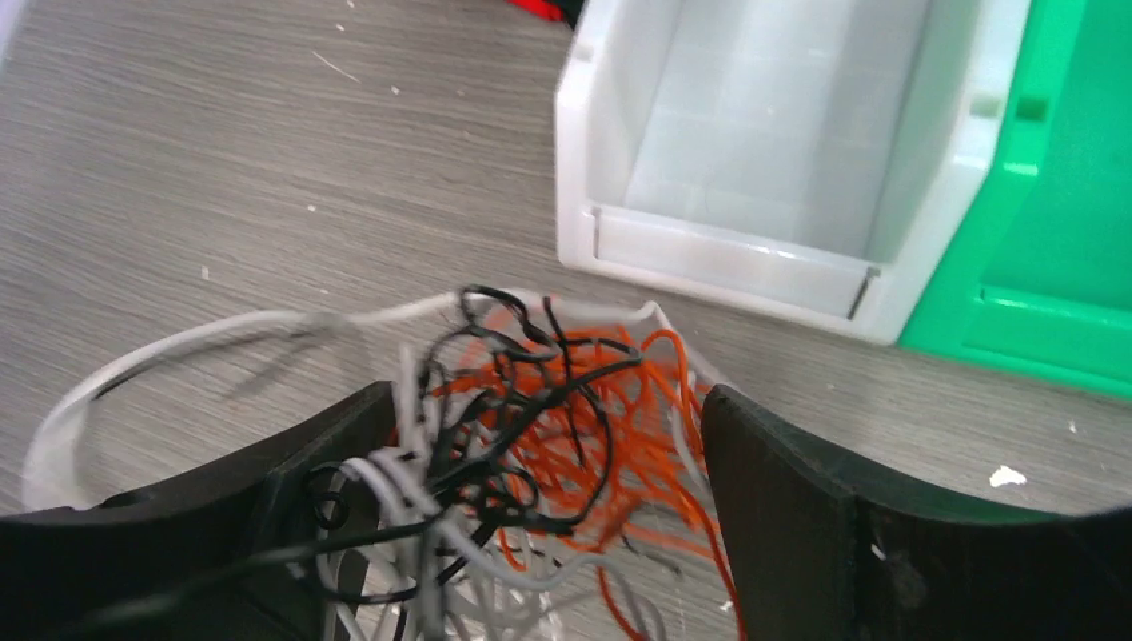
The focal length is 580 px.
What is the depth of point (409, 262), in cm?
27.3
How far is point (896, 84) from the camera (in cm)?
22.9
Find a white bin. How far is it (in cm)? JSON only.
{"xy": [776, 126], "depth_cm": 23.9}
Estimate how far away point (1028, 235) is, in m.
0.21
